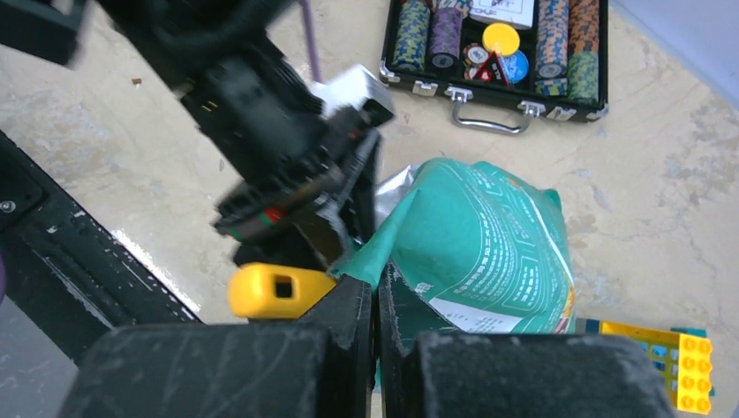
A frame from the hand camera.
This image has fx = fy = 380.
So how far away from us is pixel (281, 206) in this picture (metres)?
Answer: ~0.186 metres
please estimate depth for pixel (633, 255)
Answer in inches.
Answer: ~19.1 inches
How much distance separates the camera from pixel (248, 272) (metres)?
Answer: ~0.172 metres
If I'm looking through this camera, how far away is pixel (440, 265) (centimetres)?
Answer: ~16.8 centimetres
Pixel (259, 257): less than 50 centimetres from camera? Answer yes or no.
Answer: Yes
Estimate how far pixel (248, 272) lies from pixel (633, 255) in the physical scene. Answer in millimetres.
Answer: ~507 millimetres
